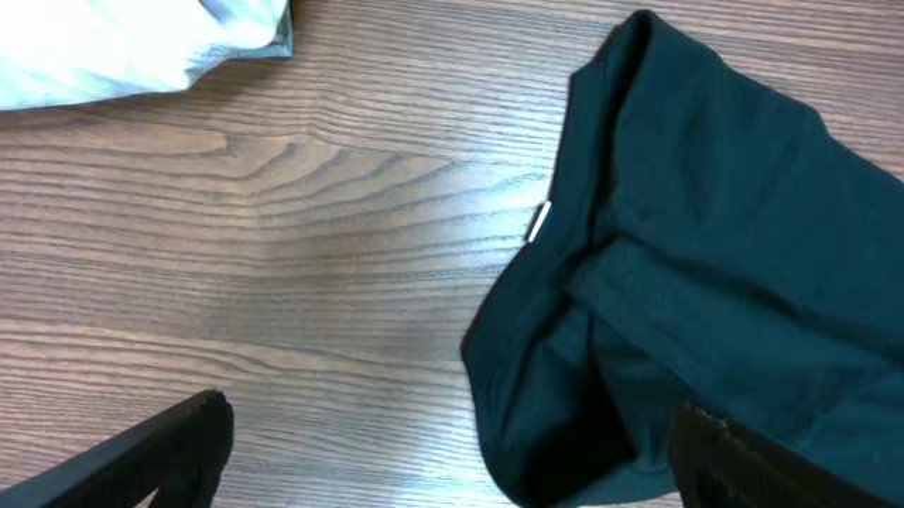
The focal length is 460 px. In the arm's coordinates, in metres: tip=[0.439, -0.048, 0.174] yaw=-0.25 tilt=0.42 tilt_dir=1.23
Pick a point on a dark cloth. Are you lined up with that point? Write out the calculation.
Dark cloth: pixel (701, 289)
Where the gripper would land: (439, 299)
Gap right in the image ≈ 0.159 m
Gap up in the image ≈ 0.008 m
Image right, in the arm's axes = (cos(yaw), sin(yaw)) = (cos(-0.25), sin(-0.25)) = (0.969, -0.247)
Image up, in the arm's axes = (-sin(yaw), cos(yaw)) = (0.247, 0.969)
Move = gap right × image right + gap up × image up = 0.159 × (0.969, -0.247) + 0.008 × (0.247, 0.969) = (0.156, -0.032) m
Target = tip + move = (0.439, -0.048) + (0.156, -0.032) = (0.595, -0.080) m
Length of the move = √(0.156² + (-0.032)²) = 0.159 m
Lined up (within 0.02 m)? 0.159 ≥ 0.02, so no
